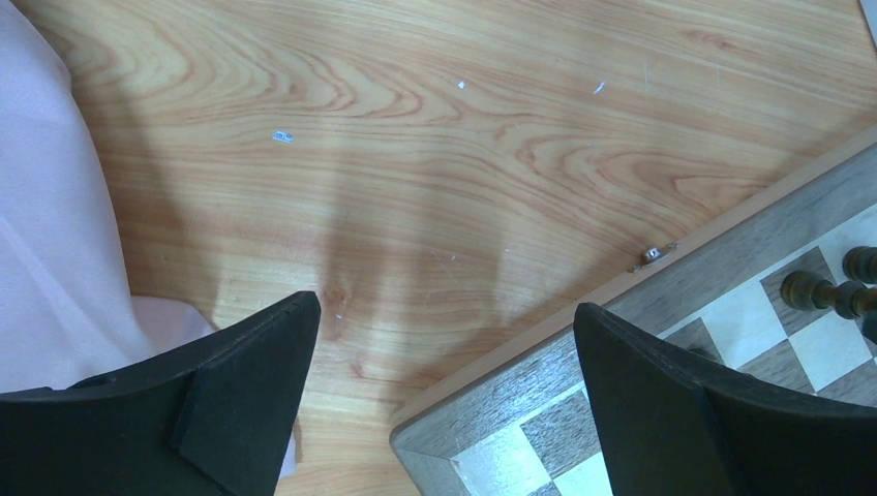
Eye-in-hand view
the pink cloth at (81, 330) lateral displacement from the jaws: 121 mm left.
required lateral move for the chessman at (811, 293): Right.
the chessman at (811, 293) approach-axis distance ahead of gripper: 26 mm.
